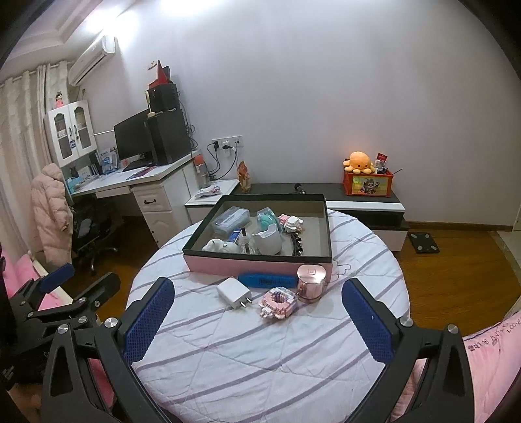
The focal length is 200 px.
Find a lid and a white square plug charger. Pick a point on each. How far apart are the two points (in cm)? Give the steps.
Lid: pixel (310, 279), depth ≈ 28.5 cm
White square plug charger: pixel (233, 292), depth ≈ 32.2 cm
Offset in the image plane ≈ 12.4 cm
Depth offset = 32.2 − 28.5 = 3.7 cm
Straight-line distance = √(offset in the image plane² + depth offset²) = √(12.4² + 3.7²) = 12.9 cm
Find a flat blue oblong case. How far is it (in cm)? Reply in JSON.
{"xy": [267, 280], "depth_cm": 34.0}
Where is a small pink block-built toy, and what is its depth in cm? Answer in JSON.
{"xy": [278, 303], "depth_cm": 28.8}
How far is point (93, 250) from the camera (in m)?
1.539
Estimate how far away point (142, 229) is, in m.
2.037
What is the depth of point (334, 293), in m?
0.306
